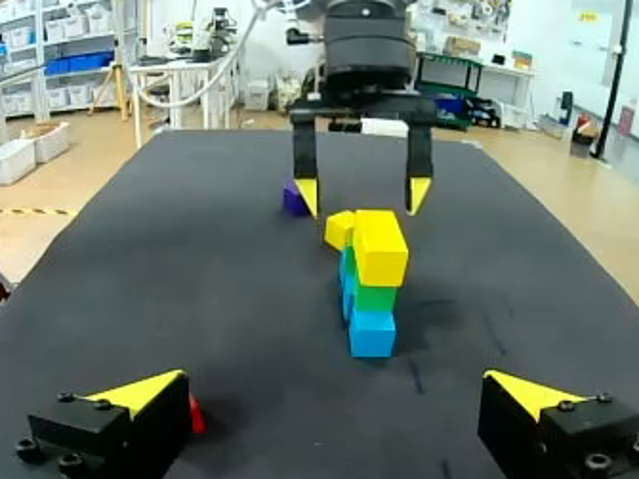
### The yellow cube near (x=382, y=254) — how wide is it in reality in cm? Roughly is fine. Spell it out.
Four centimetres

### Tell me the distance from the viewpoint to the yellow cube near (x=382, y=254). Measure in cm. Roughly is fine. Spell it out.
Twenty-seven centimetres

